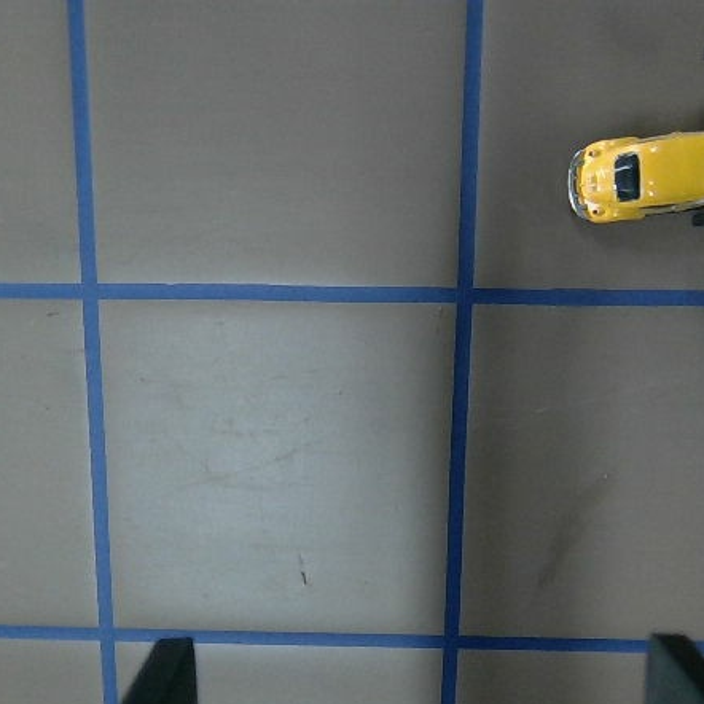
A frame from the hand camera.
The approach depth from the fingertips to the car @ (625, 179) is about 26 cm.
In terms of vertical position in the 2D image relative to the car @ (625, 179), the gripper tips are further down.
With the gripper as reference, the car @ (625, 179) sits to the right.
